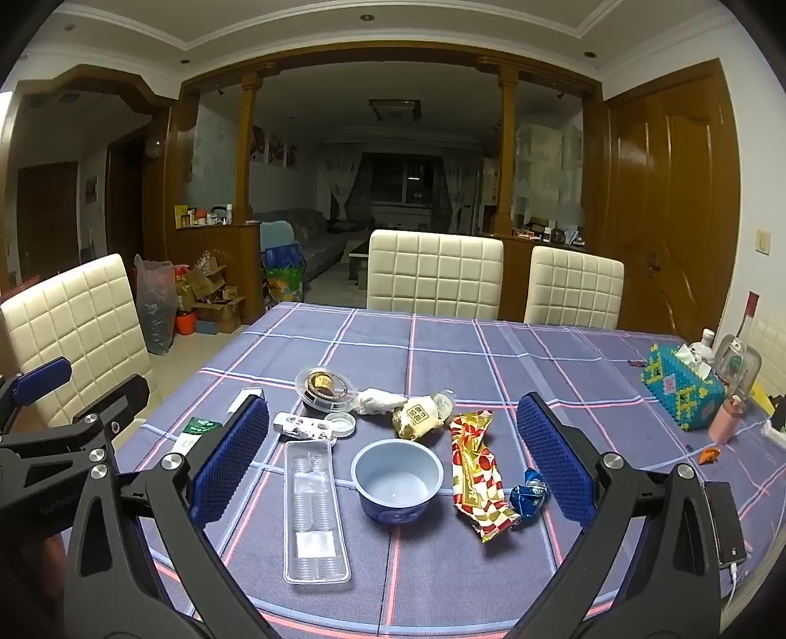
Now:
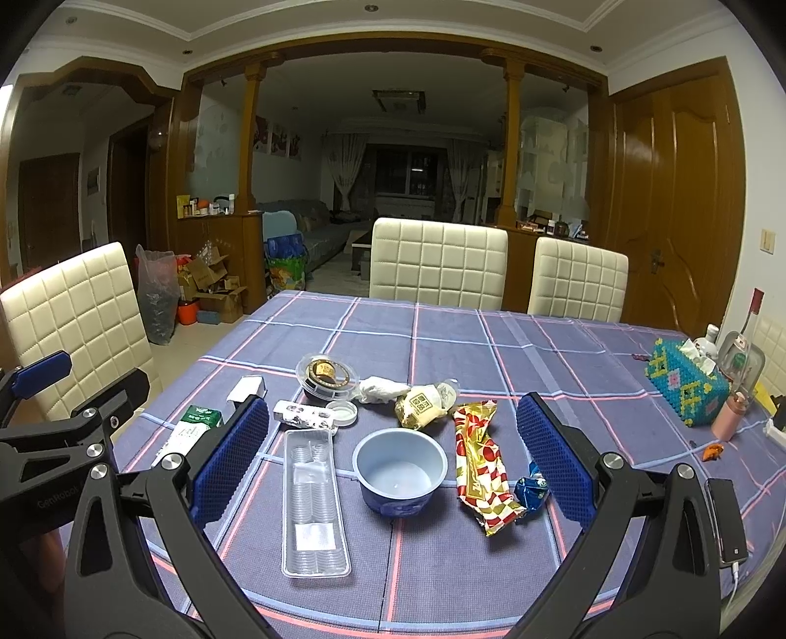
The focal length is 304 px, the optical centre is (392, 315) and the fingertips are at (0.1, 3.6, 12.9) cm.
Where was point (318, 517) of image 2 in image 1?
[318, 525]
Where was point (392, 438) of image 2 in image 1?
[389, 448]
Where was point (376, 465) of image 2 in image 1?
[373, 475]
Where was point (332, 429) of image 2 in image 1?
[331, 440]
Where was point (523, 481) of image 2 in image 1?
[518, 489]
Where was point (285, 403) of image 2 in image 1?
[284, 415]
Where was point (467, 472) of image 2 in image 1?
[463, 480]
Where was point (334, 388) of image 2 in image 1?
[333, 400]
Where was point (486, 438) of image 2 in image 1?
[481, 447]
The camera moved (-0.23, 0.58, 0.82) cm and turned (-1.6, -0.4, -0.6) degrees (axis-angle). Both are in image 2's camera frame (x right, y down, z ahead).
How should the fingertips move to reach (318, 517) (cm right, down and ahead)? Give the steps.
Match in image 1: (318, 525)
Lens distortion: too large to triangulate
Depth ≈ 23.1 cm
Right of the camera ≈ -6.9 cm
Down from the camera ≈ 18.8 cm
From the fingertips = (right, down, depth) - fingertips = (-6.9, 18.8, 23.1) - (0.1, 3.6, 12.9) = (-7.0, 15.2, 10.2) cm
Between the fingers? no
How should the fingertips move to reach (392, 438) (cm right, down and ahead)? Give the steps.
Match in image 1: (389, 448)
Lens distortion: small
Without the rotation = (389, 448) rotated by (1.6, 0.4, 0.6) degrees = (390, 438)
Disparity in x = 390 - 392 = -2 px, too small to triangulate
Depth ≈ 28.6 cm
Right of the camera ≈ 0.0 cm
Down from the camera ≈ 12.3 cm
From the fingertips = (right, down, depth) - fingertips = (0.0, 12.3, 28.6) - (0.1, 3.6, 12.9) = (-0.1, 8.7, 15.7) cm
Between the fingers? no
